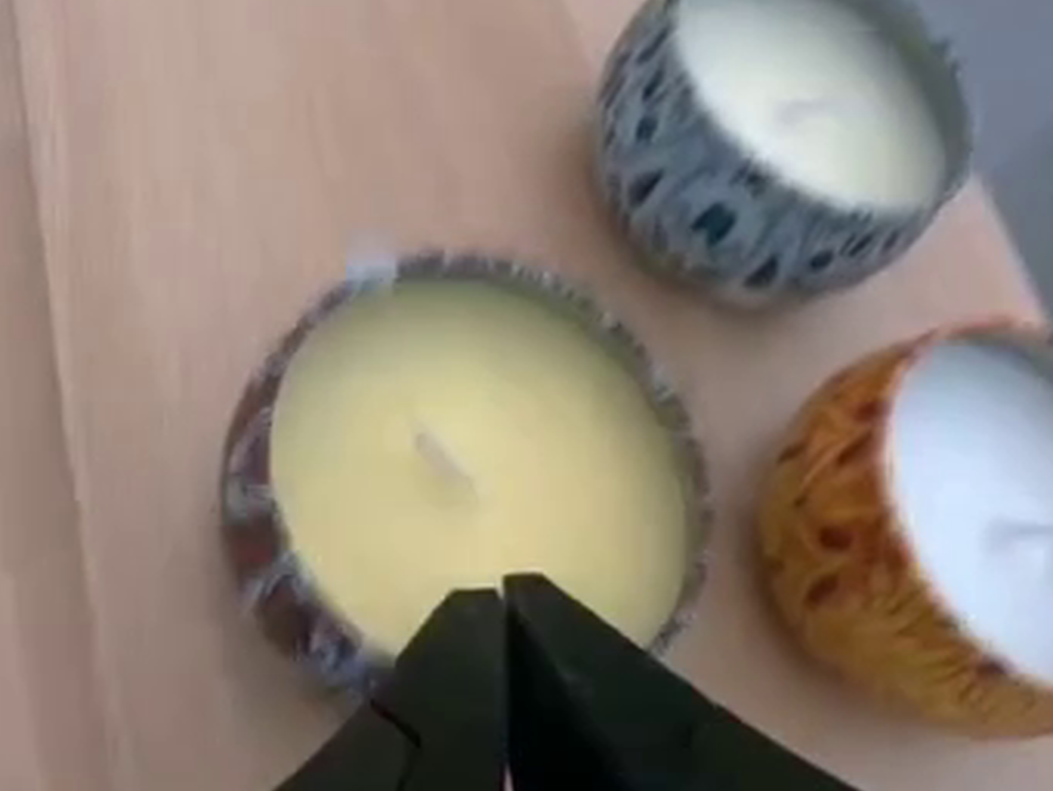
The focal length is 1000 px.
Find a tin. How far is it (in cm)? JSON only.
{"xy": [470, 471], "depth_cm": 12.9}
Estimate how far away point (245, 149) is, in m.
0.171
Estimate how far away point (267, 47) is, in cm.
18.0
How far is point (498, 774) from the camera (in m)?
0.063
